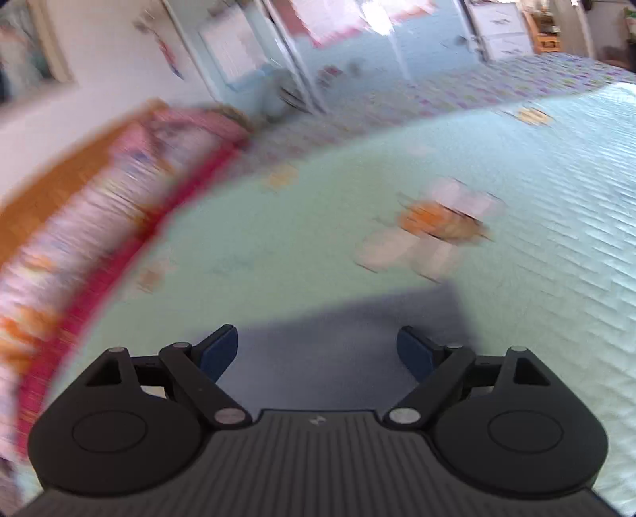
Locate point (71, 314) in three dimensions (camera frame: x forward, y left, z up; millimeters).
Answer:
(516, 593, -132)

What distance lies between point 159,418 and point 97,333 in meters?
0.624

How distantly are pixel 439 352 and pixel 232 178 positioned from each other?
0.907 m

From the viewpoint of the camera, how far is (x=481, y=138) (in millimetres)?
412

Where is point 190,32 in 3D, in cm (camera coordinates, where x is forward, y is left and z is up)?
(162.0, 99.0, 174.4)

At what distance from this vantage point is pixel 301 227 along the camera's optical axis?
0.430 metres

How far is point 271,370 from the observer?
0.812 ft

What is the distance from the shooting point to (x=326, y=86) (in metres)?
1.830

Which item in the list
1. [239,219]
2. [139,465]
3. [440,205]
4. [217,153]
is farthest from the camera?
[217,153]

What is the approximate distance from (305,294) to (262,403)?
4.94 inches

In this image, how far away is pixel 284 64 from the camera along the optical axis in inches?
69.29

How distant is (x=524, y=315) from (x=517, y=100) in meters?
0.590

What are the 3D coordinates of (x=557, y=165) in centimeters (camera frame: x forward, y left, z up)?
(28.0, -30.9, 12.2)

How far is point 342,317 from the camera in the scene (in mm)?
264

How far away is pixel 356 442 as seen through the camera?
50mm

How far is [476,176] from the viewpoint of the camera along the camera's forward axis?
0.339m

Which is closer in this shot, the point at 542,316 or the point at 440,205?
the point at 542,316

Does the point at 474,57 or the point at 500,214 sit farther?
the point at 474,57

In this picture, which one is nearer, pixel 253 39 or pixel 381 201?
pixel 381 201

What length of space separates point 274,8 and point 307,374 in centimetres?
220.6

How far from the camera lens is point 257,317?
1.034 ft

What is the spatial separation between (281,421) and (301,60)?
2.186 m

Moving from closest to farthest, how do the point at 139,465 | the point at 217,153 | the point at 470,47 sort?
the point at 139,465, the point at 217,153, the point at 470,47
